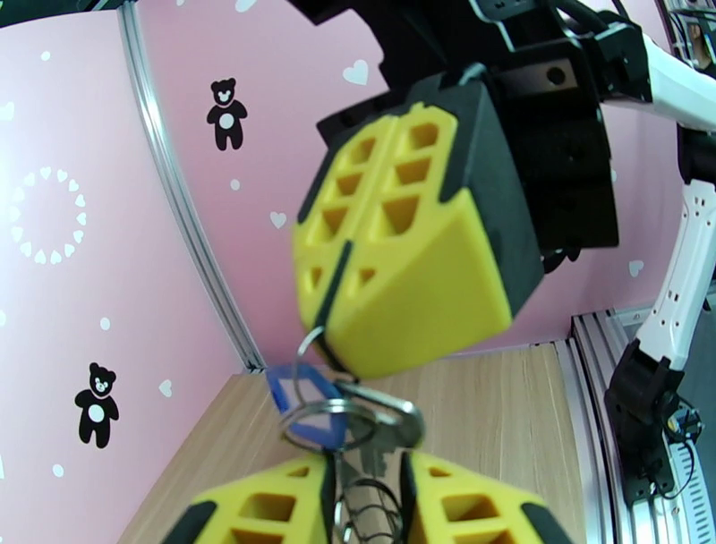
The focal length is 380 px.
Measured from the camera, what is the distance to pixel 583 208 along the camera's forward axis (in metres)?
0.105

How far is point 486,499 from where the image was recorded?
2.64 inches

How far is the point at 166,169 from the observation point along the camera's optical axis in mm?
716

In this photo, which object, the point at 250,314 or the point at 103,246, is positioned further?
the point at 250,314

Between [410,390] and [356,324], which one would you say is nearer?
[356,324]

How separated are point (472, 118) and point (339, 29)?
600 mm

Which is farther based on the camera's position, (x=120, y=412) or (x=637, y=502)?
(x=120, y=412)

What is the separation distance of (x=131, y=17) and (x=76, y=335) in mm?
728

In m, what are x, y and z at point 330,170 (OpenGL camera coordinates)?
(-0.010, 0.031, -0.104)

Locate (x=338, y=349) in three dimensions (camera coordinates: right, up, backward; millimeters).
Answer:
(-5, -13, -73)

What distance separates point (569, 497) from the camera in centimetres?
33.3

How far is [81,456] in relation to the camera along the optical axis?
1.382ft

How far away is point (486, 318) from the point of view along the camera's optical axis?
7.8 cm

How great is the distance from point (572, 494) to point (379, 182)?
1.449 ft

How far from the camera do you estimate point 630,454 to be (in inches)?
13.27

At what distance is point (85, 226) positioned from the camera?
0.529m

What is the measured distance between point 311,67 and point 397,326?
0.636 metres

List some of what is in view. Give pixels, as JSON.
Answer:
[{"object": "blue tag", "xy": [300, 394]}, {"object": "bigger ring", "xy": [327, 421]}, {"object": "silvery key", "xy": [387, 432]}, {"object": "small ring", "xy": [311, 345]}]
